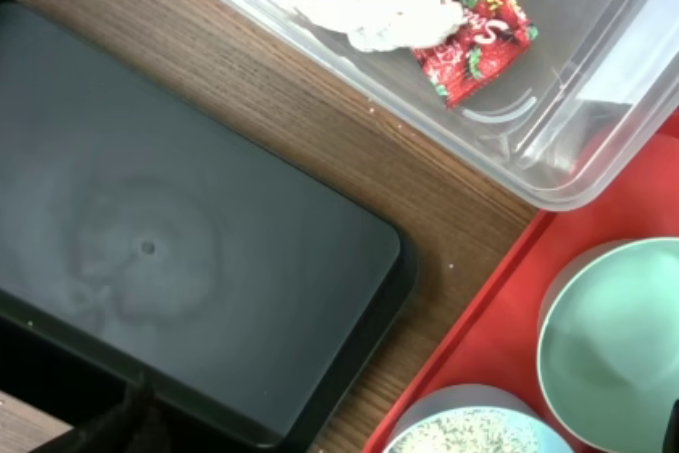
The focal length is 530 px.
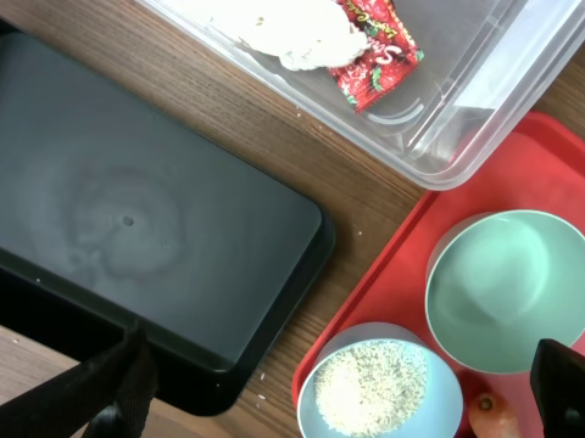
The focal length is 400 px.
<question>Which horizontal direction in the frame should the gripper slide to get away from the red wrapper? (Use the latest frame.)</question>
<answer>left</answer>
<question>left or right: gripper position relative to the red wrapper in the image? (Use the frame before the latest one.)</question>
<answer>left</answer>
